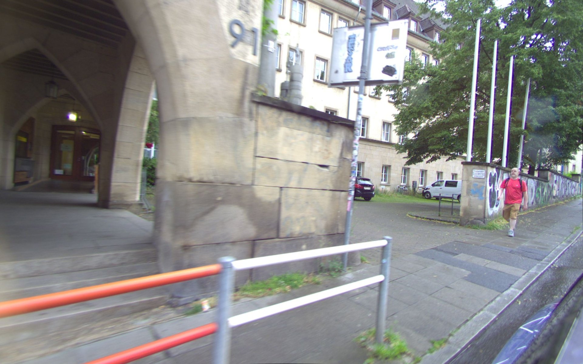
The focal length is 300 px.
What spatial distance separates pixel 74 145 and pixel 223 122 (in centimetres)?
1484

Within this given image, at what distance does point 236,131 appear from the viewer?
10.9ft

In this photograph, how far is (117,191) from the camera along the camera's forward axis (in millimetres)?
6713

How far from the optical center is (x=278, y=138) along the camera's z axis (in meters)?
3.70

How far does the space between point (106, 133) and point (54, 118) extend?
973cm

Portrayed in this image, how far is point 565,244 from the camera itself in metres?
7.00

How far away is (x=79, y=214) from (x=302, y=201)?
406 cm

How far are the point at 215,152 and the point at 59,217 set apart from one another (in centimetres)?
347

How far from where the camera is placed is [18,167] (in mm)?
10570

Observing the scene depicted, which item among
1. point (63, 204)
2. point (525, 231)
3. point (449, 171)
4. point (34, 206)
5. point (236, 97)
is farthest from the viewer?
point (449, 171)

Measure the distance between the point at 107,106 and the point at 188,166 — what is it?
201 inches

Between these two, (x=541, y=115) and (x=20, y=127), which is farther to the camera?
(x=541, y=115)

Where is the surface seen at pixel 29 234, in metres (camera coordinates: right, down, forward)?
(-3.04, 0.64, 3.56)

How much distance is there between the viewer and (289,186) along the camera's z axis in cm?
384

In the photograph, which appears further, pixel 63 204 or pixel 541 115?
pixel 541 115

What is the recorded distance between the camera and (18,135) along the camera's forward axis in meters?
10.7

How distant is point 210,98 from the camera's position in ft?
10.1

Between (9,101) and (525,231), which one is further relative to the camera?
(9,101)

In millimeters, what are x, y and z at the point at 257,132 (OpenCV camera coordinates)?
(-351, -519, 3516)

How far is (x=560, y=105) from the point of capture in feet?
41.3

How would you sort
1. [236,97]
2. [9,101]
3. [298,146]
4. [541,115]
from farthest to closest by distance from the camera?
[541,115], [9,101], [298,146], [236,97]

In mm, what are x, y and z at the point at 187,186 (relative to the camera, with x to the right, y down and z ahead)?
(-995, 71, 3004)

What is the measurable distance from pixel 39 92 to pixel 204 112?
32.8ft
